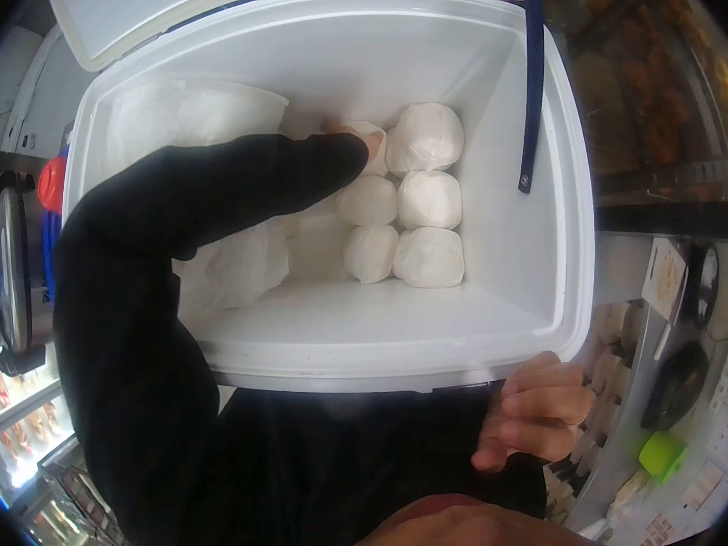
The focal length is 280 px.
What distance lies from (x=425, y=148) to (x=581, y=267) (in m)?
0.226

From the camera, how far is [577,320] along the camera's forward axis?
16.4 cm

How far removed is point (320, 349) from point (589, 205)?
225 millimetres

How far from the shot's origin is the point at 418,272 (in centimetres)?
33.6

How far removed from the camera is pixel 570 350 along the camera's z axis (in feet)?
0.534

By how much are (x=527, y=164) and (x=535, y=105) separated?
5.2 centimetres

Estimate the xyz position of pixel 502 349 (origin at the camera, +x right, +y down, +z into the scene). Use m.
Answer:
(0.095, 0.053, 0.171)

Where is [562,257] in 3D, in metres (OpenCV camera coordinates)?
(0.150, -0.011, 0.174)

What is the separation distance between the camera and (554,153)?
0.165 metres

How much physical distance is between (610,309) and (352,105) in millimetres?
1444

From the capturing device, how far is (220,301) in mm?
252

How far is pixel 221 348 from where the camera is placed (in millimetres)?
184

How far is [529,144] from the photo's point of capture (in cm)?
18.2

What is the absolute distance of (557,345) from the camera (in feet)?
0.541

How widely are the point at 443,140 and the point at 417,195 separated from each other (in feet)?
0.259

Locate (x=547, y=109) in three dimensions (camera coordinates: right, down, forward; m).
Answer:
(0.146, -0.131, 0.159)

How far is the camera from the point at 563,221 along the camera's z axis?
6.73 inches
